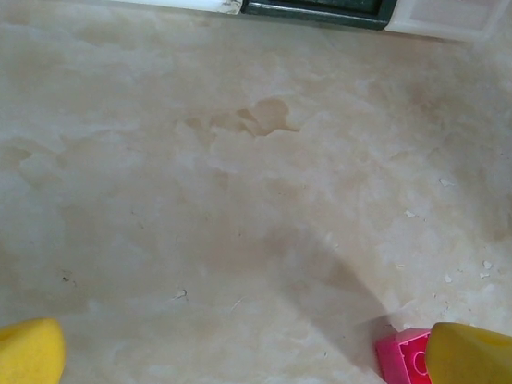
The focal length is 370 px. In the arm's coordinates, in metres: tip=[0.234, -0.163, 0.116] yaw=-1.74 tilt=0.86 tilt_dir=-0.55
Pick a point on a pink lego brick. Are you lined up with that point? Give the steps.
Pink lego brick: pixel (399, 351)
Spot straight below the gripper: (164, 333)
Gap right in the image ≈ 0.133 m
Gap up in the image ≈ -0.009 m
Image right, in the arm's axes = (cos(yaw), sin(yaw)) = (cos(-1.74), sin(-1.74)) = (-0.168, -0.986)
Image up, in the arm's axes = (-sin(yaw), cos(yaw)) = (0.986, -0.168)
Move = gap right * image right + gap up * image up = 0.133 * (-0.168, -0.986) + (-0.009) * (0.986, -0.168) = (-0.031, -0.130) m
New position = tip + move = (0.234, -0.163) + (-0.031, -0.130) = (0.203, -0.293) m
Distance to move = sqrt((-0.031)^2 + (-0.130)^2) = 0.134 m
Lined up (within 0.02 m)? 0.134 >= 0.02, so no
